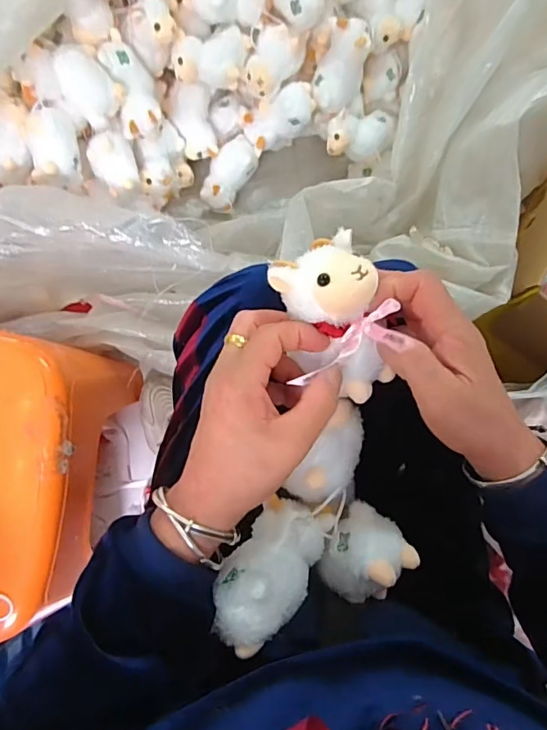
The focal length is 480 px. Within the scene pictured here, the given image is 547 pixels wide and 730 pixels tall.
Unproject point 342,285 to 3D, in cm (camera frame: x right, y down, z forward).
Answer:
(4.2, -4.5, 30.2)

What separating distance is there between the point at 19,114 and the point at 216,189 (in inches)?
11.28

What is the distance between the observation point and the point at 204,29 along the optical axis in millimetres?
781

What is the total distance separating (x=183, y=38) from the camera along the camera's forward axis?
74.9cm

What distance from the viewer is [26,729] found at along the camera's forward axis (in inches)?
10.31

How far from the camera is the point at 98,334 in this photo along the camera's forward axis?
0.664m

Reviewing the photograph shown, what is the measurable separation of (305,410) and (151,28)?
649 millimetres

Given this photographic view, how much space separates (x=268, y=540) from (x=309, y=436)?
118 mm

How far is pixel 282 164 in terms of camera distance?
912 millimetres

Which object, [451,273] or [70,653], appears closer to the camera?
[70,653]

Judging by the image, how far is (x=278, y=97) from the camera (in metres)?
0.813

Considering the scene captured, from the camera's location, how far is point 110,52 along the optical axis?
0.720 meters

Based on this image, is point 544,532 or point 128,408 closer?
point 544,532

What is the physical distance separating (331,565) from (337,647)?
0.062 metres

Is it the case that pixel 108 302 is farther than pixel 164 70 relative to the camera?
No

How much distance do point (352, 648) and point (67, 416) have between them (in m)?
0.366

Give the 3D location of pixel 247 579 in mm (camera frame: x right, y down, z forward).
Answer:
(-17, 148, 313)

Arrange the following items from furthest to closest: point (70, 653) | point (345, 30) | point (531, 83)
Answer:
point (345, 30) → point (531, 83) → point (70, 653)

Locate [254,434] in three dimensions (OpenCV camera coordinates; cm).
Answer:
(-1.1, 4.4, 28.8)

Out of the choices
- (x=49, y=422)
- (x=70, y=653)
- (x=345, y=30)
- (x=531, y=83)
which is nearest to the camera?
(x=70, y=653)

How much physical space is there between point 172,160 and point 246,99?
16.1 cm

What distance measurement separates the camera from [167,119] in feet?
2.682

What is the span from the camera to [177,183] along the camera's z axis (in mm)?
843
